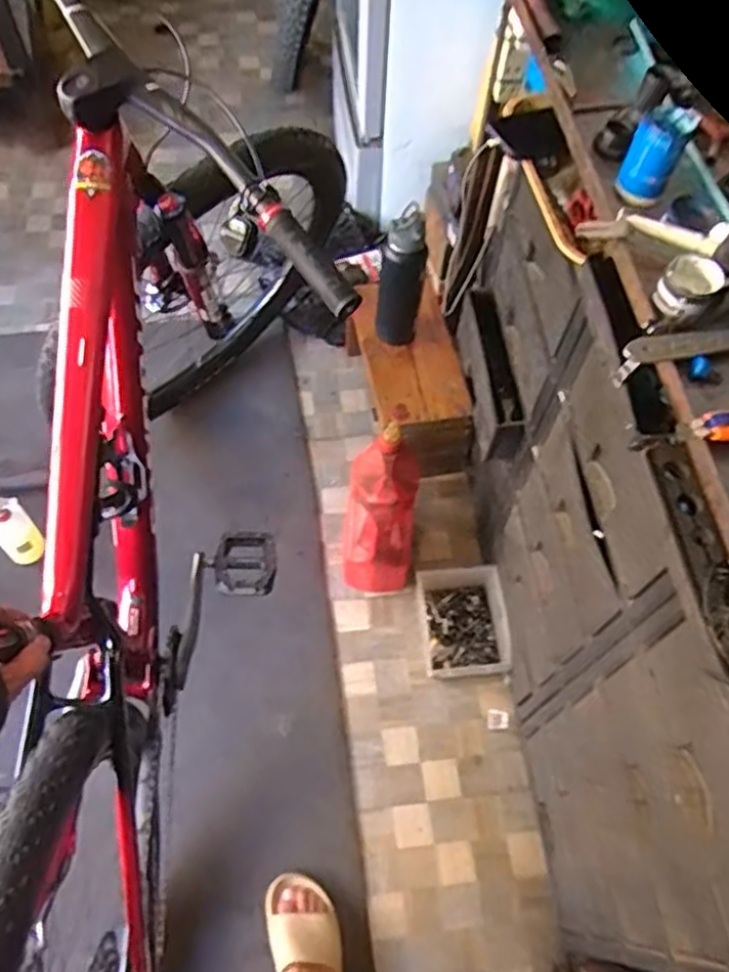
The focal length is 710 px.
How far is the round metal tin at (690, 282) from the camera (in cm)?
69.8
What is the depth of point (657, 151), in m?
0.75
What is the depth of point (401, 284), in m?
1.40
